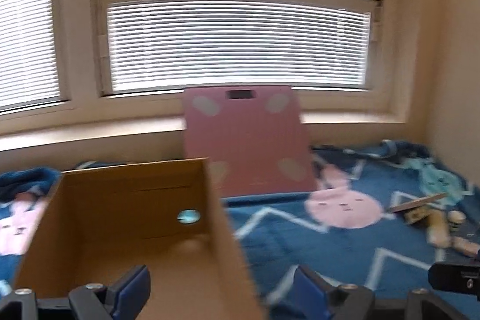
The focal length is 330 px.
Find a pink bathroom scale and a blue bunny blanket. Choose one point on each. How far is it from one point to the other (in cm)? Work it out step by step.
Pink bathroom scale: pixel (245, 142), depth ≈ 65.5 cm
Blue bunny blanket: pixel (341, 260), depth ≈ 46.6 cm
Difference in the image plane ≈ 24.3 cm
Depth difference = 65.5 - 46.6 = 18.9 cm
Total distance = √(difference in the image plane² + depth difference²) = √(24.3² + 18.9²) = 30.8 cm
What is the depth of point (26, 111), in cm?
65.6
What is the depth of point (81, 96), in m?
0.672
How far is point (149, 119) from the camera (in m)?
0.708
